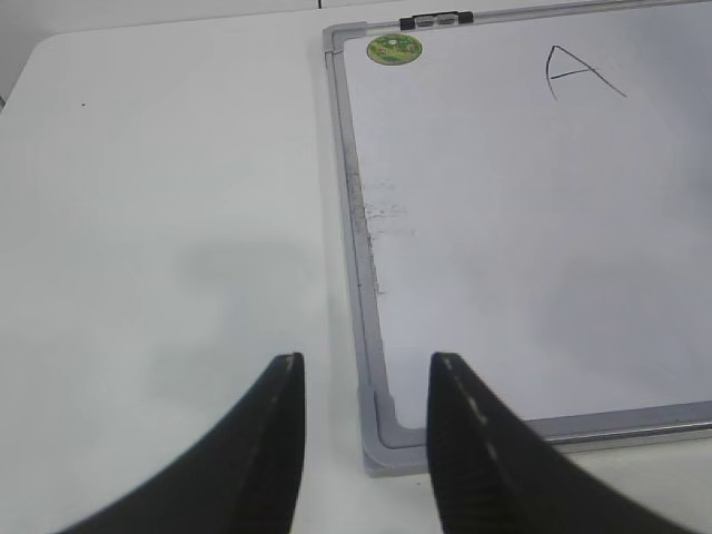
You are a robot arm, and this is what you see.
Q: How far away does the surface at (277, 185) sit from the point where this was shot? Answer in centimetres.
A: 44.5 cm.
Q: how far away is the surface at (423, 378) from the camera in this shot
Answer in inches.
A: It's 12.9 in away.
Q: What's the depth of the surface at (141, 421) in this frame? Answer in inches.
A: 12.9 in from the camera.
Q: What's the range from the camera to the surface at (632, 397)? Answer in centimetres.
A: Around 31.2 cm.
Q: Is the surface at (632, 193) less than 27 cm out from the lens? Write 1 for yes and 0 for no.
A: 0
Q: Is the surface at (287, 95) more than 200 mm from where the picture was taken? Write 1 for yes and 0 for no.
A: 1
